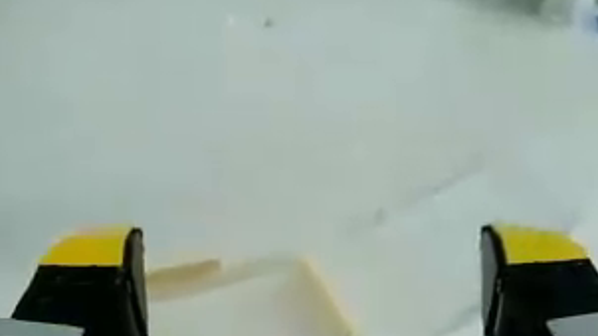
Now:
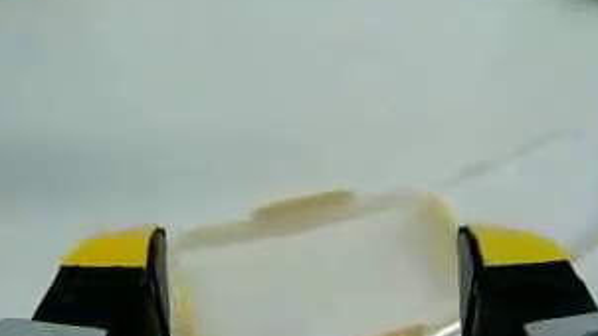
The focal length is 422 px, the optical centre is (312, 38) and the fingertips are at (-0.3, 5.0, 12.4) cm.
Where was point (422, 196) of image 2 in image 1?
[298, 260]
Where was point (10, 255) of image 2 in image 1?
out of view
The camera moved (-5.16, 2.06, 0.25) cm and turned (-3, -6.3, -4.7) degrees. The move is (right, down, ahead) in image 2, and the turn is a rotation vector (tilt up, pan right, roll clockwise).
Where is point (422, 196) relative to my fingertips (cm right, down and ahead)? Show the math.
Match in image 1: (298, 260)
Lens distortion: too large to triangulate
Depth ≈ 27.2 cm
Right of the camera ≈ 7.7 cm
Down from the camera ≈ 11.1 cm
Offset = (right, down, depth) - fingertips = (7.7, 11.1, 27.2) - (-0.3, 5.0, 12.4) = (8.0, 6.1, 14.8) cm
Between the fingers? no
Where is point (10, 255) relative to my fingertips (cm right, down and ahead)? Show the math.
Match in image 1: out of view, so can't triangulate
Depth ≈ 17.8 cm
Right of the camera ≈ -18.0 cm
Down from the camera ≈ 13.0 cm
Offset = (right, down, depth) - fingertips = (-18.0, 13.0, 17.8) - (-0.3, 5.0, 12.4) = (-17.7, 8.0, 5.4) cm
Between the fingers? no
